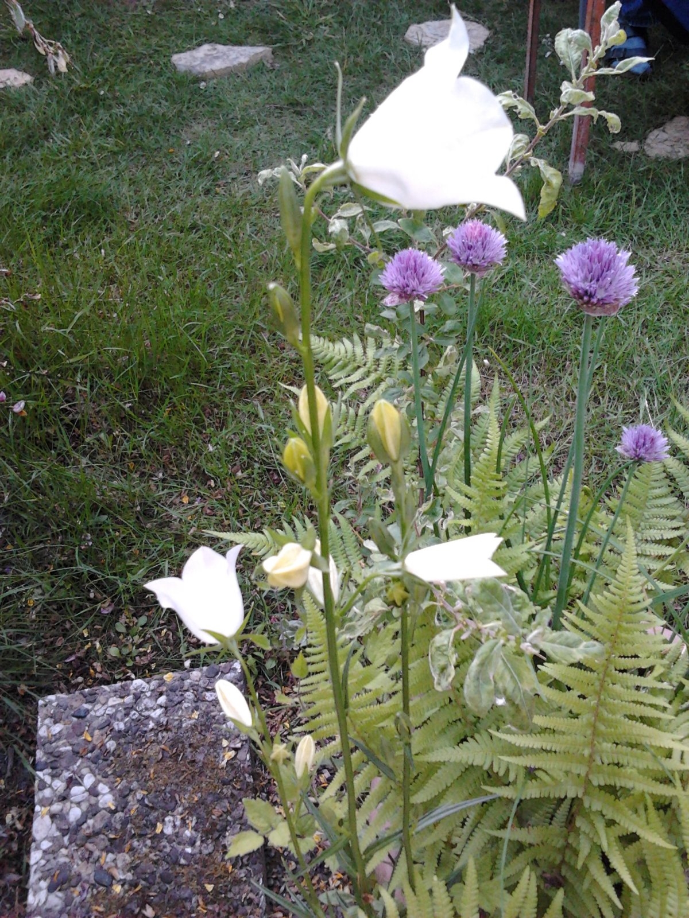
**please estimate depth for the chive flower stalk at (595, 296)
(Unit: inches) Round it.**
19 inches

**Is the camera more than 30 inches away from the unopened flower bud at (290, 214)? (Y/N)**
N

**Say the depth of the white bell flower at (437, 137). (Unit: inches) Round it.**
12 inches

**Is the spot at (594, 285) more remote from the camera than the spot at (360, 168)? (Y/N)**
Y

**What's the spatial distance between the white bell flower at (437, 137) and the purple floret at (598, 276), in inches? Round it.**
7 inches

